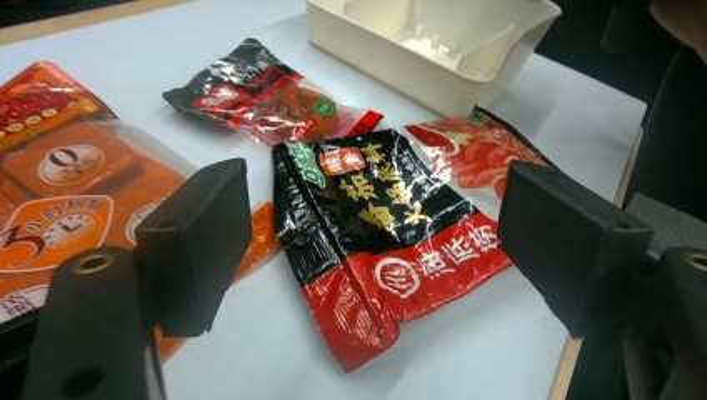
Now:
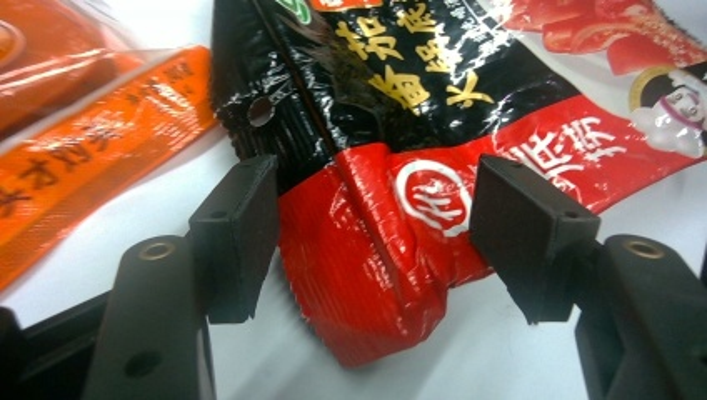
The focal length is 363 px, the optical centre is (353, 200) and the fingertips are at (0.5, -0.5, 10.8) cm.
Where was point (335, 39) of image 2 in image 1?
[340, 191]
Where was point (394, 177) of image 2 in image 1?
[373, 269]
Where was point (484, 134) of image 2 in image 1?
[425, 239]
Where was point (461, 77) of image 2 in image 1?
[413, 206]
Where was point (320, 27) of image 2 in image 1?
[331, 186]
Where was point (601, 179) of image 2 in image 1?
[488, 261]
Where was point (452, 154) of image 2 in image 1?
[407, 252]
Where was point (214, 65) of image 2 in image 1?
[274, 213]
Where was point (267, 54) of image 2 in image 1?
[304, 207]
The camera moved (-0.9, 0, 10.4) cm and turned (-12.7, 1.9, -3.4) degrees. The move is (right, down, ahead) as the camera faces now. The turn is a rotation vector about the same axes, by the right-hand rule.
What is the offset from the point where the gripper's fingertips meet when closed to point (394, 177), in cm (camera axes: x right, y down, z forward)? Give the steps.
Match in image 1: (373, 269)
Lens distortion: small
Corrected for the turn = (373, 269) rotated by (12.7, -1.9, 3.4) degrees = (359, 188)
Shift in x = 359 − 394 = -35 px
Pixels from centre = 359 − 353 = 6 px
Depth = (focal length × move right − pixels from centre × move ahead) ÷ shift = (363 × (-0.9) − 6 × 10.4) ÷ (-35) = (-326.7 − 62.4) ÷ (-35) = -389.1 ÷ (-35) = 11.1 cm
Right of the camera = (x − centre x) × depth ÷ focal length = (394 − 353) × 11.1 ÷ 363 = 1.3 cm
Down from the camera = (y − centre y) × depth ÷ focal length = (177 − 200) × 11.1 ÷ 363 = -0.7 cm
Offset = (right, down, depth) − fingertips = (1.3, -0.7, 11.1) − (0.5, -0.5, 10.8) = (0.8, -0.2, 0.3) cm
Between the fingers? yes
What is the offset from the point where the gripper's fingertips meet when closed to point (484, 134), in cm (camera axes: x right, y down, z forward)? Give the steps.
Match in image 1: (425, 239)
Lens distortion: small
Corrected for the turn = (425, 239) rotated by (12.7, -1.9, 3.4) degrees = (412, 162)
Shift in x = 412 − 484 = -72 px
Pixels from centre = 412 − 353 = 59 px
Depth = (focal length × move right − pixels from centre × move ahead) ÷ shift = (363 × (-0.9) − 59 × 10.4) ÷ (-72) = (-326.7 − 613.6) ÷ (-72) = -940.3 ÷ (-72) = 13.1 cm
Right of the camera = (x − centre x) × depth ÷ focal length = (484 − 353) × 13.1 ÷ 363 = 4.7 cm
Down from the camera = (y − centre y) × depth ÷ focal length = (134 − 200) × 13.1 ÷ 363 = -2.4 cm
Offset = (right, down, depth) − fingertips = (4.7, -2.4, 13.1) − (0.5, -0.5, 10.8) = (4.2, -1.9, 2.3) cm
Between the fingers? no
